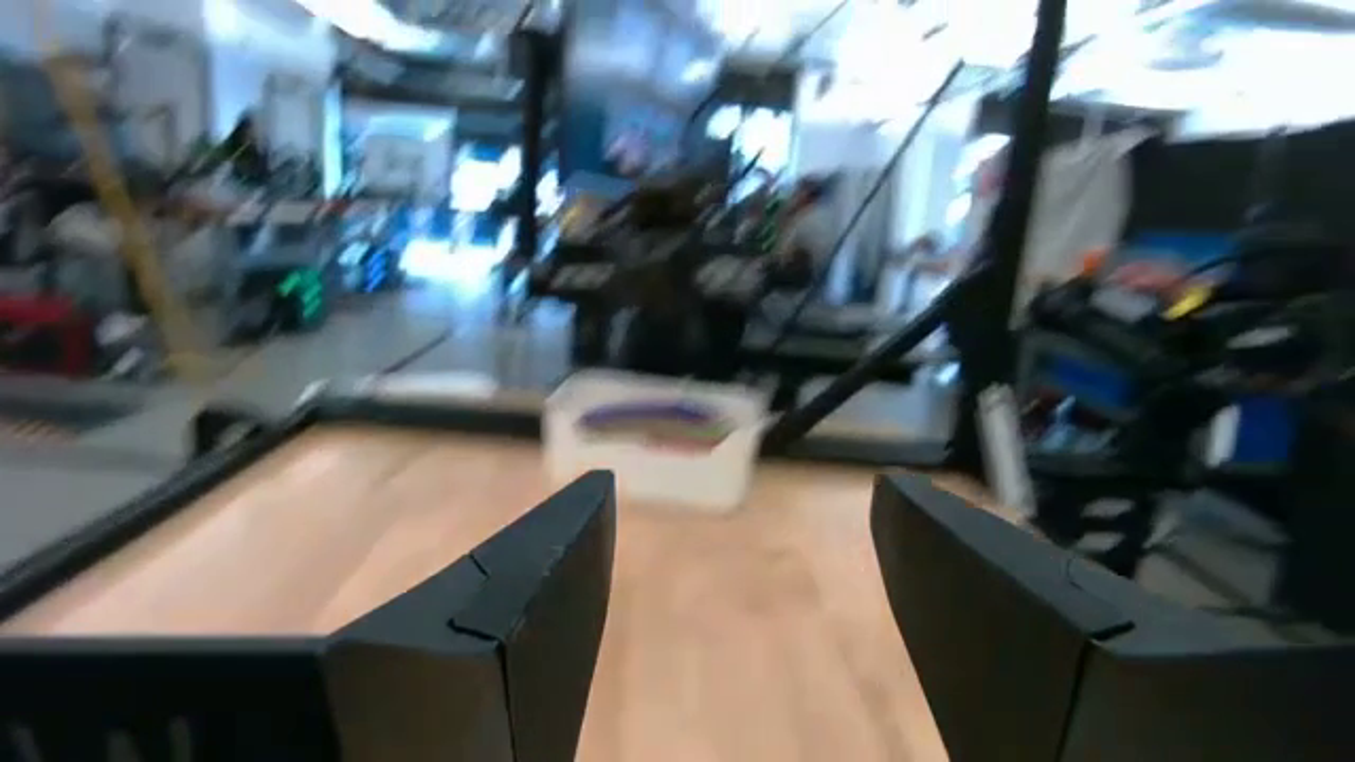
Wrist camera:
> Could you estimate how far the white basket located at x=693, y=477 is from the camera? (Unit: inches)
23.7
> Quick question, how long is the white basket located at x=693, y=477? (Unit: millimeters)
193
